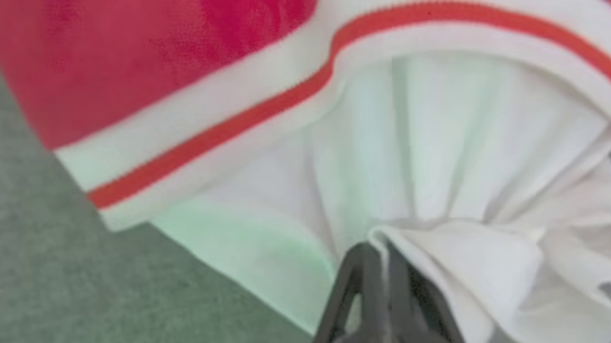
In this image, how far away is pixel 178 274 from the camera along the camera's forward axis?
4.89 inches

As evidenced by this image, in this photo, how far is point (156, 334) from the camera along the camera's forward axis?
0.414ft

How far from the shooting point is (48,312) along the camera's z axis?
0.411ft

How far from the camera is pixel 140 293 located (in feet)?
0.41

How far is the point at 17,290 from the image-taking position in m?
0.12

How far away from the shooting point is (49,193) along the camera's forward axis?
125 millimetres

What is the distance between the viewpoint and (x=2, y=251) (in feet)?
0.41

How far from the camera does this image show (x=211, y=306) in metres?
0.12
